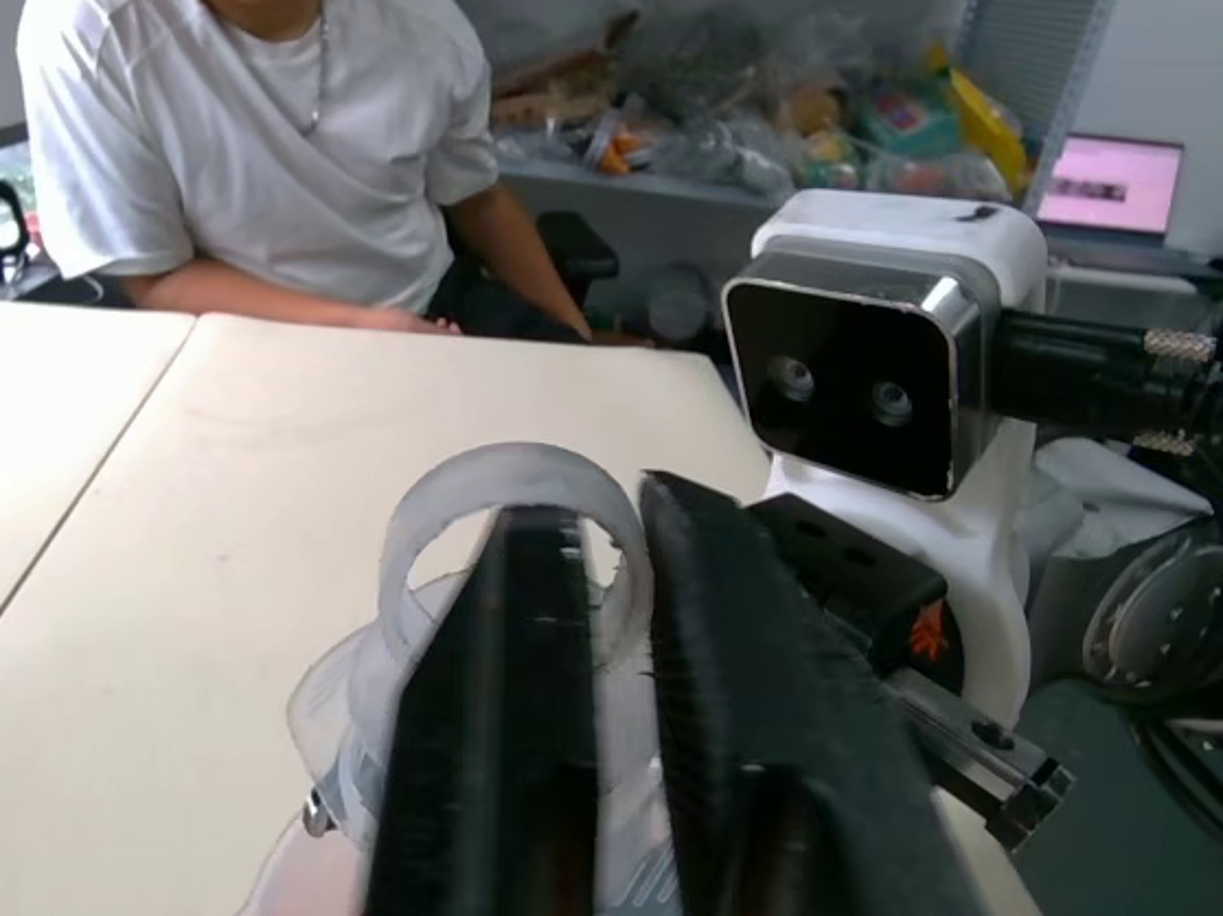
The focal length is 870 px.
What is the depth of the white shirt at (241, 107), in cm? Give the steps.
True span ≈ 45.1 cm
Endpoints: (24, 84), (486, 133)
Span in pixels = sqrt((486 - 24)^2 + (133 - 84)^2) = 465 px
Depth = focal length * true span / span in pixels = 870 * 45.1 / 465 = 84.4 cm
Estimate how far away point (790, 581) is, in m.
0.077
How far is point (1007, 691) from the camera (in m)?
0.155
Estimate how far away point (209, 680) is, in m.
0.332
